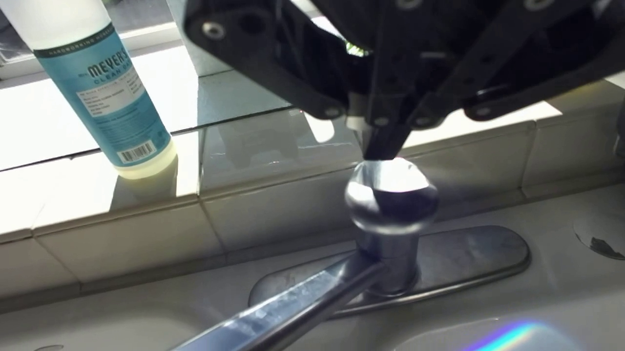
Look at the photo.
<question>What's the camera's distance to the point at (292, 249)? No need to be exact.</question>
<answer>about 12 in</answer>
